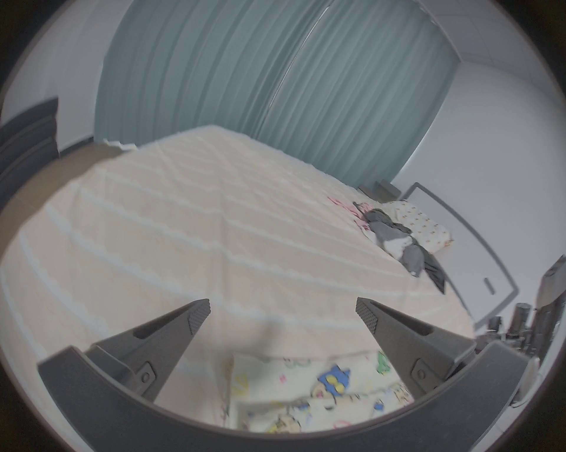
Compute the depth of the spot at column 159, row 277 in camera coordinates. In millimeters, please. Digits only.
144
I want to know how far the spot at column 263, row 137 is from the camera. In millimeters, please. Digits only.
1189
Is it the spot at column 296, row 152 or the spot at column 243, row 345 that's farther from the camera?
spot at column 296, row 152
